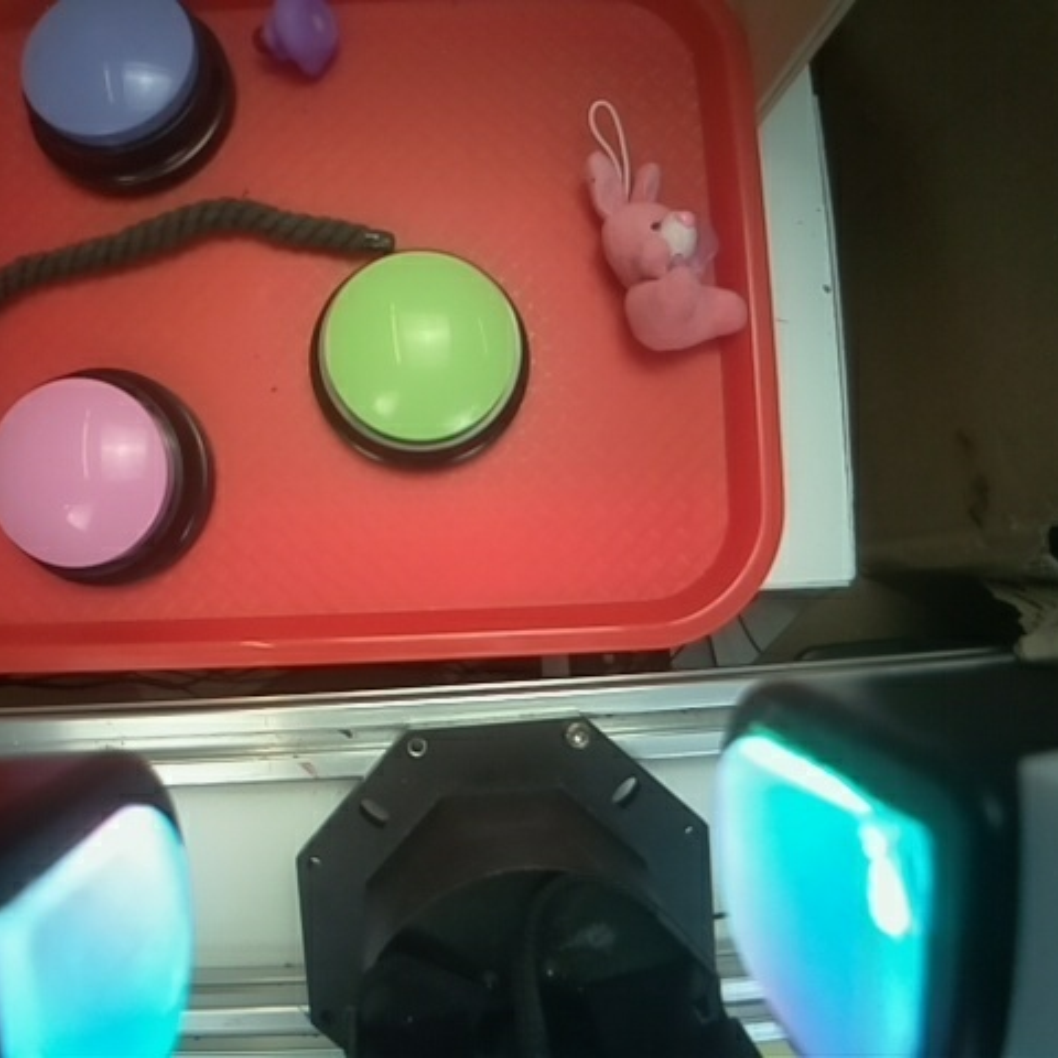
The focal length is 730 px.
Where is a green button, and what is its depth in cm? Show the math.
Location: (422, 351)
Edge pixels: (314, 357), (525, 357)
Apparent size = 525 - 314 = 211 px
Real size ≈ 8.4 cm
Depth = focal length × real size / apparent size = 730 × 8.4 / 211 = 29.1 cm
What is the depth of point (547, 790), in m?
0.269
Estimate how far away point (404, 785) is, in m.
0.272
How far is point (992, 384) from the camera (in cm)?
30.8
